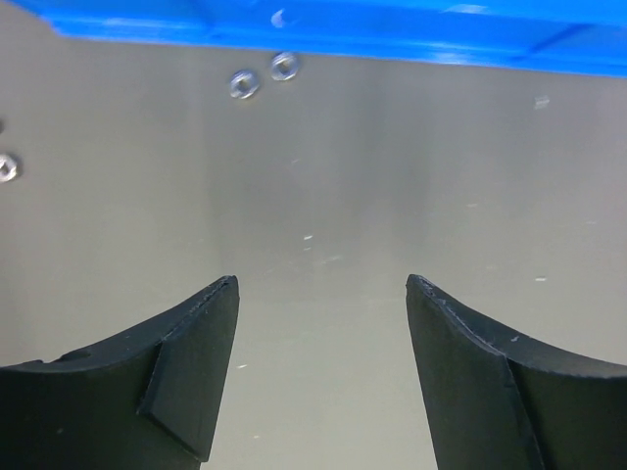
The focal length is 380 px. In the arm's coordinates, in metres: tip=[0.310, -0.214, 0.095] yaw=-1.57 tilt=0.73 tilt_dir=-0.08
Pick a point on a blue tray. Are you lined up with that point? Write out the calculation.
Blue tray: pixel (578, 36)
Where the gripper would land, going straight down: (313, 248)
Offset right in the picture ≈ 0.109 m
Offset up in the picture ≈ 0.099 m
Picture right, in the arm's axes = (cos(yaw), sin(yaw)) = (cos(-1.57), sin(-1.57)) = (0.001, -1.000)
Picture up, in the arm's axes = (-sin(yaw), cos(yaw)) = (1.000, 0.001)
Move = offset right × picture right + offset up × picture up = 0.109 × (0.001, -1.000) + 0.099 × (1.000, 0.001) = (0.099, -0.109) m
Goal = tip + move = (0.310, -0.214) + (0.099, -0.109) = (0.409, -0.323) m
Distance to move = √(0.099² + (-0.109)²) = 0.147 m
Lined up (within 0.02 m)? 0.147 ≥ 0.02, so no
